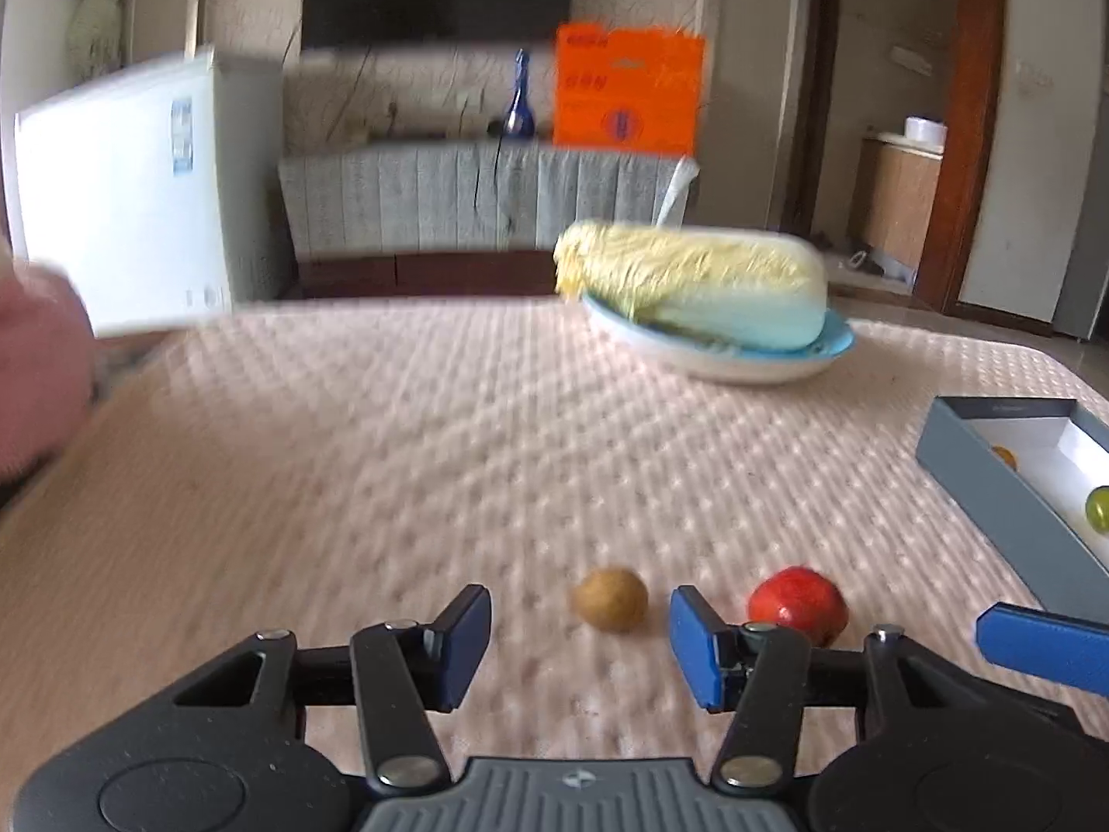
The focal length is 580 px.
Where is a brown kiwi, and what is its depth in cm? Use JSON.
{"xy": [609, 599], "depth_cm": 19.2}
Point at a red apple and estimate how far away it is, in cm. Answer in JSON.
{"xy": [799, 602], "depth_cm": 17.9}
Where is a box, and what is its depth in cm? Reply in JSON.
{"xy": [993, 472], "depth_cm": 24.3}
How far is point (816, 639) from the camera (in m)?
0.18
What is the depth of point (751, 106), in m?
1.73
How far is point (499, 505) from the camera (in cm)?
25.4
